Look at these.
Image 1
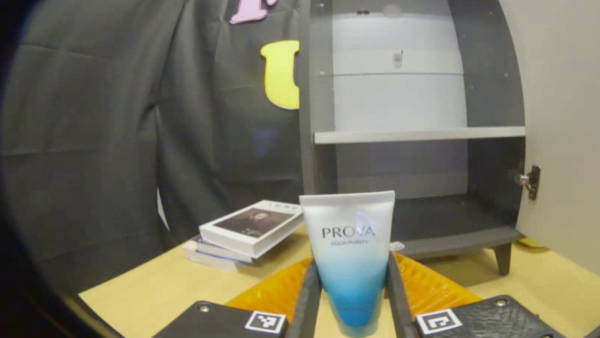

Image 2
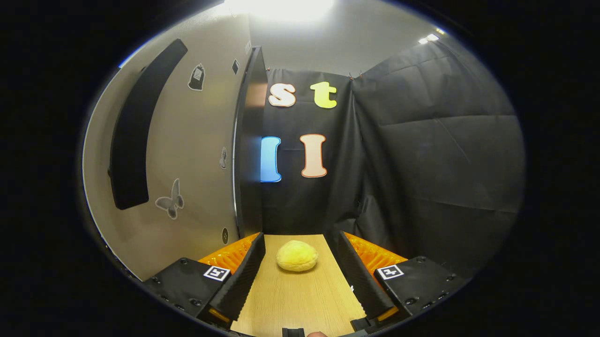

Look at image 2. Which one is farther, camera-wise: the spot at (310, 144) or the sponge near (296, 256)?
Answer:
spot at (310, 144)
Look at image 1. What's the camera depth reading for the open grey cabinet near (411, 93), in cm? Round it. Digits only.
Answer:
20
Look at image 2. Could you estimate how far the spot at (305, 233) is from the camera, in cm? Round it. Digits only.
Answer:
93
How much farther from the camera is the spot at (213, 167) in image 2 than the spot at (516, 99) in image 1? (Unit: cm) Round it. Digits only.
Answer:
12
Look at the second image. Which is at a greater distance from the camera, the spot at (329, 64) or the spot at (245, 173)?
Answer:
spot at (329, 64)
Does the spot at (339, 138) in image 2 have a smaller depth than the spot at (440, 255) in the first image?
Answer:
No.
